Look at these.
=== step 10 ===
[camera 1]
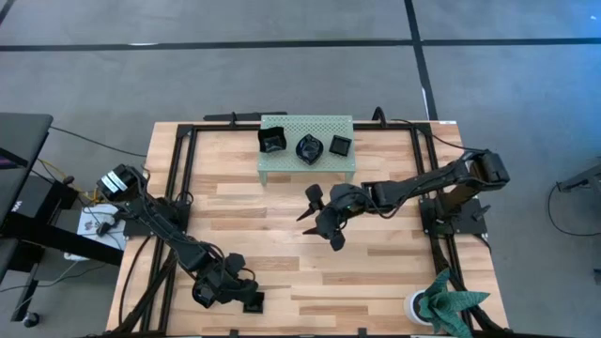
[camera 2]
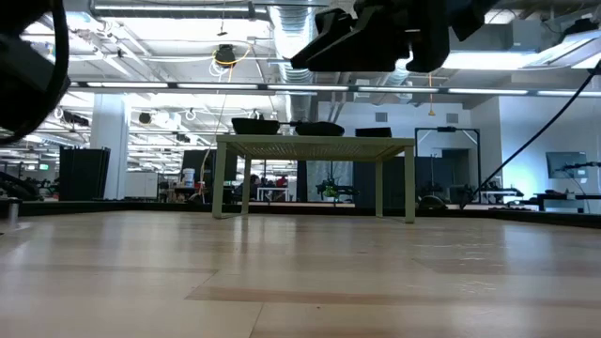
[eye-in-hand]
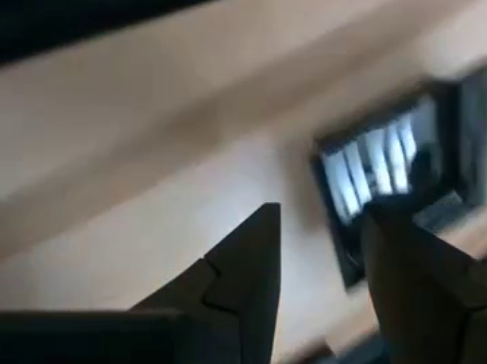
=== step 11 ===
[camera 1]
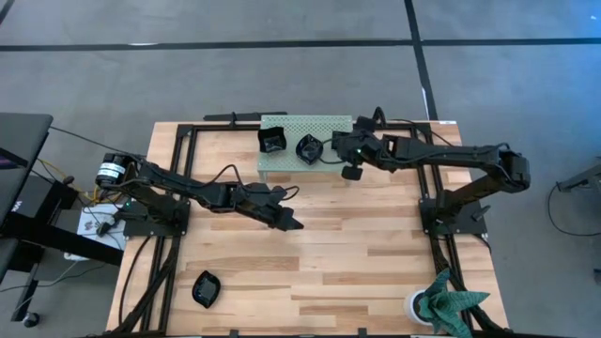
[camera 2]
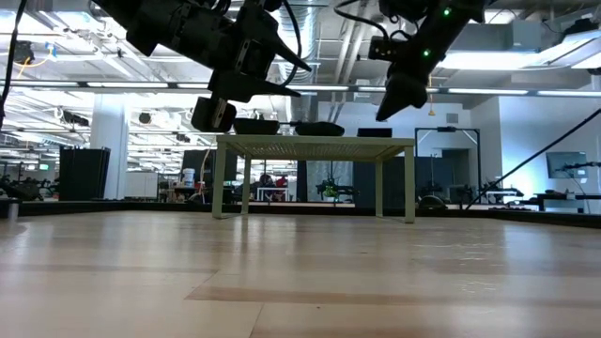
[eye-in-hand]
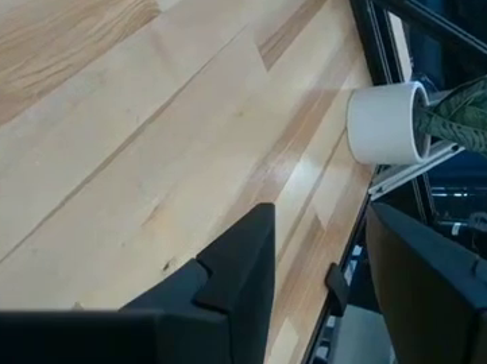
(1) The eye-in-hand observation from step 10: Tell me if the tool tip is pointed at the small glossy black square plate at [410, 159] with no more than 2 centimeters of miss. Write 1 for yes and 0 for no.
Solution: 0
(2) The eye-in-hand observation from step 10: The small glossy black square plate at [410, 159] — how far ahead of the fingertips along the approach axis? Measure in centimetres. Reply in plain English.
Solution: Something like 3.7 centimeters.
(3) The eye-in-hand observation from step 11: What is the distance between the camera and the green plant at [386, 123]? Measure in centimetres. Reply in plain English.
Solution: Depth: 48.6 centimeters.
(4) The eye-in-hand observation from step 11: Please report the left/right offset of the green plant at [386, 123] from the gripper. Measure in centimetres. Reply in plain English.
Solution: About 10.1 centimeters to the right, I think.
